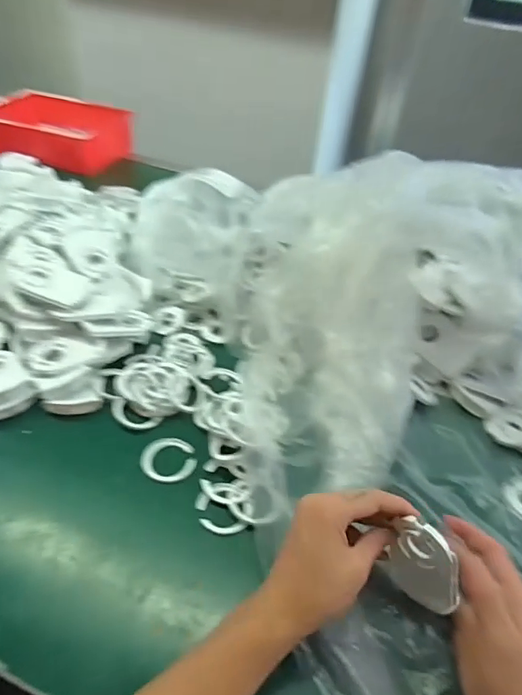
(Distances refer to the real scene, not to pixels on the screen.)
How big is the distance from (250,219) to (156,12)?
0.693 m

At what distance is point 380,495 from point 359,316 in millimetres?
240

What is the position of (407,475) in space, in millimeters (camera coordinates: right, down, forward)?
(152, 133, 491)

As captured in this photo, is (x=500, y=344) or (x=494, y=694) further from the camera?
(x=500, y=344)

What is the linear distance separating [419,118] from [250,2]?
1026 millimetres

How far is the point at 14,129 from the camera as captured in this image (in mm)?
1065

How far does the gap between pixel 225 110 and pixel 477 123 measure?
1072mm

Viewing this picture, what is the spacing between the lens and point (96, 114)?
1.224 meters

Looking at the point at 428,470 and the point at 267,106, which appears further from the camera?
the point at 267,106

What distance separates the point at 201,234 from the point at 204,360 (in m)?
0.191

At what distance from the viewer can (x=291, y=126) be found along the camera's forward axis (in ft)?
3.648

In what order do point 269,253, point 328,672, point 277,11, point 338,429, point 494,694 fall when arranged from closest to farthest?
1. point 494,694
2. point 328,672
3. point 338,429
4. point 269,253
5. point 277,11

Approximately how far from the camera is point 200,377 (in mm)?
567

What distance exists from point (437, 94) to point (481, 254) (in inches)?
60.97

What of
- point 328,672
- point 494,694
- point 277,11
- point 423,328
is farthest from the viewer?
point 277,11

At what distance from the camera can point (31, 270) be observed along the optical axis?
22.85 inches

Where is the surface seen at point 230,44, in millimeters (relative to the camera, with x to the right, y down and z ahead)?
(-70, -693, 1079)

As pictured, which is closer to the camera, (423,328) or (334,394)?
(334,394)

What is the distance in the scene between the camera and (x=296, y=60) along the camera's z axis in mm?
1068

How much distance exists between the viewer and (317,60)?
1.077 metres

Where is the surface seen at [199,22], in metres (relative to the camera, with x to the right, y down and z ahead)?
(-0.139, -0.738, 1.071)

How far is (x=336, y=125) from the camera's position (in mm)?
1517

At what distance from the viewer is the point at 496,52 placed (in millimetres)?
1560
